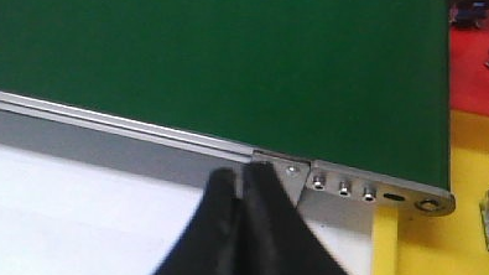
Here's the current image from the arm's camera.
The yellow tray near (433, 266) is positioned to the gripper's right.
The approach-axis offset between the TCP and the yellow tray near (433, 266) is 209mm.
